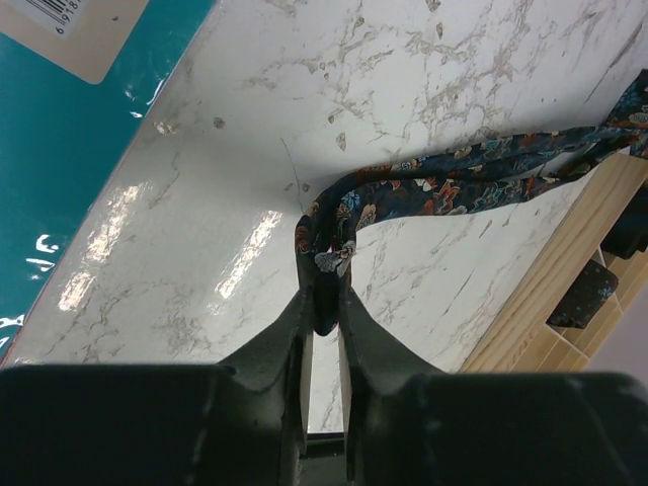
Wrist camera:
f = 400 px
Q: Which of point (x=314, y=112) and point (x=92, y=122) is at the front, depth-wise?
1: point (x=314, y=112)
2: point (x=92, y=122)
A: 2: point (x=92, y=122)
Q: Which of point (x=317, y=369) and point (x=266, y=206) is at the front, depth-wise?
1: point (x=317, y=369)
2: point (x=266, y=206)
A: 2: point (x=266, y=206)
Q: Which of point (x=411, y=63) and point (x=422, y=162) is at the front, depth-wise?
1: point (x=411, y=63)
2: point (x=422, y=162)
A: 1: point (x=411, y=63)
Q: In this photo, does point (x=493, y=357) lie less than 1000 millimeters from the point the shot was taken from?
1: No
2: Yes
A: 2: Yes
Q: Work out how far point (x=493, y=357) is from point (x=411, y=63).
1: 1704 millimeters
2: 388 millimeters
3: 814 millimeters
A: 2: 388 millimeters
